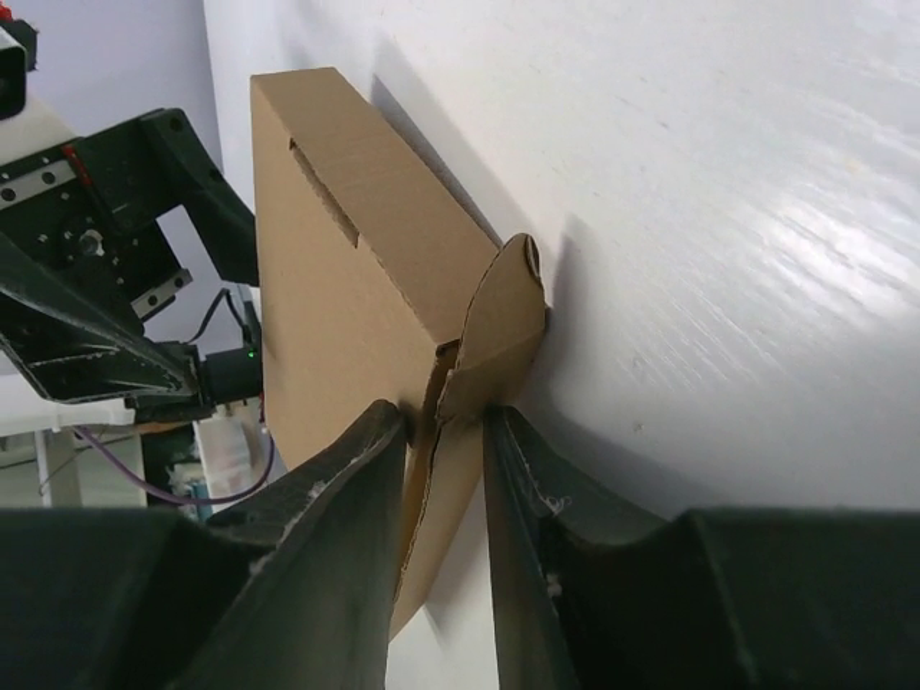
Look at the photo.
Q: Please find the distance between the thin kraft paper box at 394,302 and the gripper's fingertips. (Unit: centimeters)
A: around 3cm
